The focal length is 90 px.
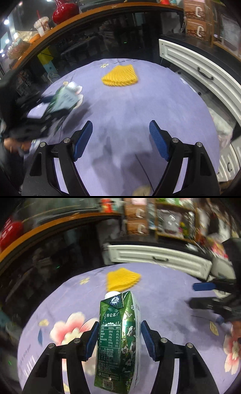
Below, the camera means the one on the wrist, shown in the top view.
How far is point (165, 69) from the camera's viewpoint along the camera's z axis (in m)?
0.265

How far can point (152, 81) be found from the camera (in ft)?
0.807

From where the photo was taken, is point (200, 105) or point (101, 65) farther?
point (101, 65)

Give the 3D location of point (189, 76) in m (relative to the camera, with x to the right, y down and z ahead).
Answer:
(0.555, -0.173, 0.580)

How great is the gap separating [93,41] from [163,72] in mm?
1524

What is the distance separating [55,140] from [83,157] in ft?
0.369

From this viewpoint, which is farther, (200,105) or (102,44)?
(102,44)

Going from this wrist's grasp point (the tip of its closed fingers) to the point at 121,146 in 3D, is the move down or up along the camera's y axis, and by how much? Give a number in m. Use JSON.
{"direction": "down", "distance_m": 0.054}

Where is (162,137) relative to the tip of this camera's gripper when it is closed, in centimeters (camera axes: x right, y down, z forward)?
(4.0, 0.3, -5.1)

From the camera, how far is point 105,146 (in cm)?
16.0

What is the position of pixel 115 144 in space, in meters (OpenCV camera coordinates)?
(-0.009, 0.088, 0.160)

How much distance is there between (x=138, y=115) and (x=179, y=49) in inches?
19.54

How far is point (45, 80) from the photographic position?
76.8 centimetres

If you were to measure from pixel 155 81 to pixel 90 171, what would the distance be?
0.269 metres

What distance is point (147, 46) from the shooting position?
116.0 cm

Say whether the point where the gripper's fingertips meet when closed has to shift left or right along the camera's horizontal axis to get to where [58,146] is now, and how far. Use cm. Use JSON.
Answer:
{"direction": "left", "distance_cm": 5.7}

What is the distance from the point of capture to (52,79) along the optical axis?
664 mm

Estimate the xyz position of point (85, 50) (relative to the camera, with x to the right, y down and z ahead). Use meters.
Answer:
(-0.572, -0.767, 1.289)

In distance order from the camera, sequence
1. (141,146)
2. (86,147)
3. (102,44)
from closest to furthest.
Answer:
(141,146) → (86,147) → (102,44)

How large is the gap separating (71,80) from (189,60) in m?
0.624

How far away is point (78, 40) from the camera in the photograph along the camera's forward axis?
3.827 ft

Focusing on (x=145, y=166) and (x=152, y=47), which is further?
(x=152, y=47)

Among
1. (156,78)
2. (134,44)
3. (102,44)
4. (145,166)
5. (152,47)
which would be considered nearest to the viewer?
(145,166)

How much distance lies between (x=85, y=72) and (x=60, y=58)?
107.0cm

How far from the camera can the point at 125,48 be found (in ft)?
4.378

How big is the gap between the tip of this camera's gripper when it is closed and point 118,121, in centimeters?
6.4

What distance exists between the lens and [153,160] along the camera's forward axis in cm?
12.3
